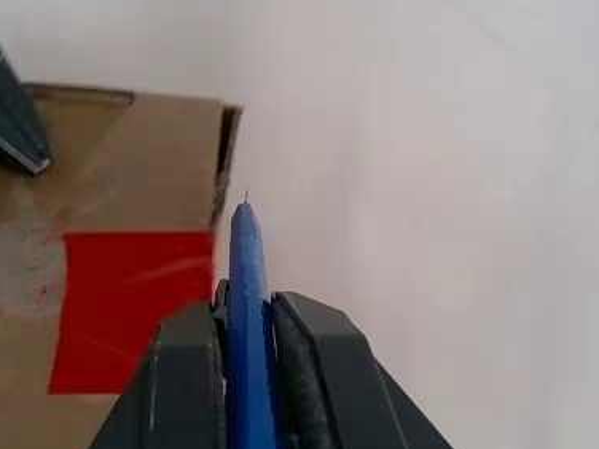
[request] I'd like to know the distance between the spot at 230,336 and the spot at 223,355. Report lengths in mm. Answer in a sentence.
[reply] Taking depth into account, the spot at 230,336 and the spot at 223,355 are 3 millimetres apart.
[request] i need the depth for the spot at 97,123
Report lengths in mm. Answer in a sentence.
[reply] The distance between the lens and the spot at 97,123 is 171 millimetres.
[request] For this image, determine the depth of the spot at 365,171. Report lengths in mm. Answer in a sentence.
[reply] From the viewpoint of this photo, the spot at 365,171 is 257 millimetres away.
